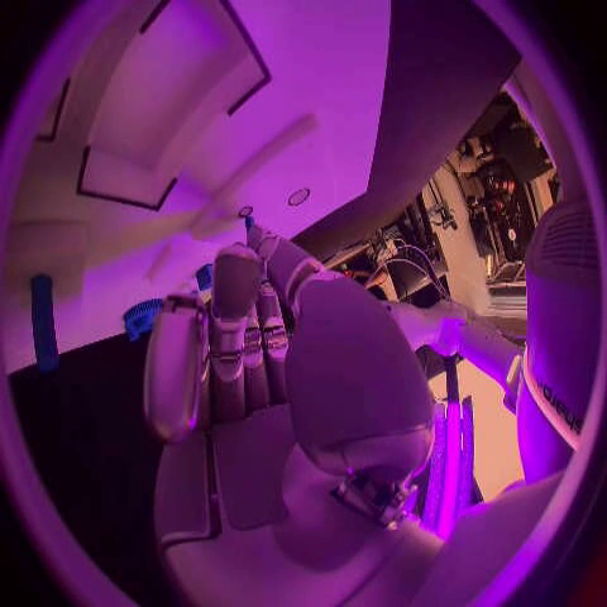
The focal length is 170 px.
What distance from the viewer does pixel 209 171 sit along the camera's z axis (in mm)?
79

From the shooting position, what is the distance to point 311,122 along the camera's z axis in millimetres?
82

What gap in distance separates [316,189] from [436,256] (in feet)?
2.087

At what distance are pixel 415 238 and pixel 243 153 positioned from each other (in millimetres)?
646

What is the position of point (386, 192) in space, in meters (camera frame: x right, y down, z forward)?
(0.155, -0.156, 0.258)

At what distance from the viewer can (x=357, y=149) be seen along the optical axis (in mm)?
124

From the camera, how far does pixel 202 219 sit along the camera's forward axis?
0.109 metres

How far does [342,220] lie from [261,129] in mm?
249

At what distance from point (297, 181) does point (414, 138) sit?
14.2 centimetres

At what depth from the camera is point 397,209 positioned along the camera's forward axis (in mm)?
411

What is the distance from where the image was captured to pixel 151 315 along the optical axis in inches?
6.61

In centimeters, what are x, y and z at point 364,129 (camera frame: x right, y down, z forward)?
(5.1, -10.9, 10.2)

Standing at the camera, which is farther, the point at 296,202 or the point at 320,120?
the point at 296,202

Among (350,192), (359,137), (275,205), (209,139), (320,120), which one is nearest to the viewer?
(209,139)

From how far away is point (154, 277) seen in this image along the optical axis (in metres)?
0.131

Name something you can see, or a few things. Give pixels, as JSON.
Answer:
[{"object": "blue peg", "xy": [43, 323]}, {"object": "board", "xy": [304, 89]}]

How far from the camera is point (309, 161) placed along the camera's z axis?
4.51 inches

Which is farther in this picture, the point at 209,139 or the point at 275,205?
the point at 275,205
